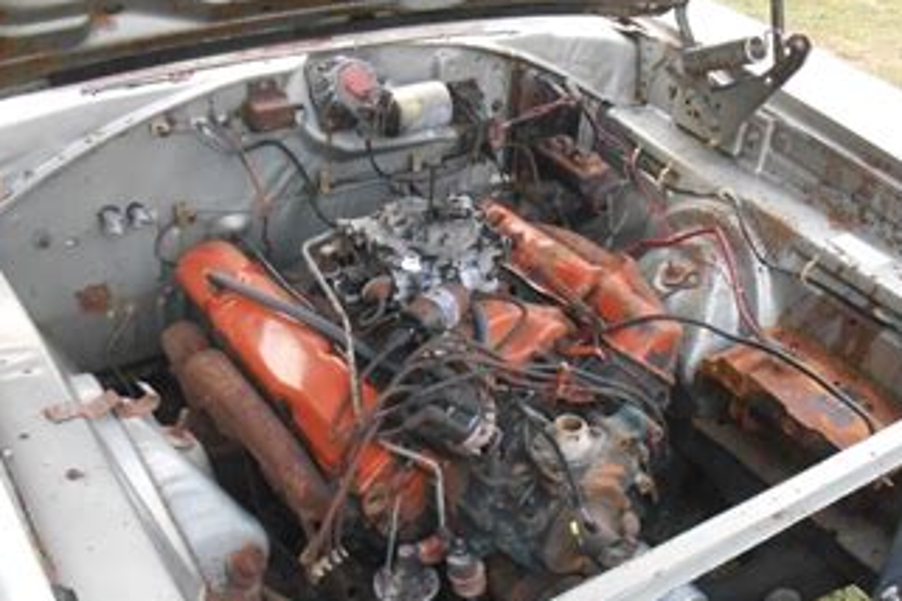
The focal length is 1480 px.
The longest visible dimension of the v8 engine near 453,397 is 0.76 meters.
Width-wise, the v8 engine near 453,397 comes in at 0.51 meters.
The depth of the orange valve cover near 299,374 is 1.81 meters.
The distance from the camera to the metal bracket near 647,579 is 1.43 meters.
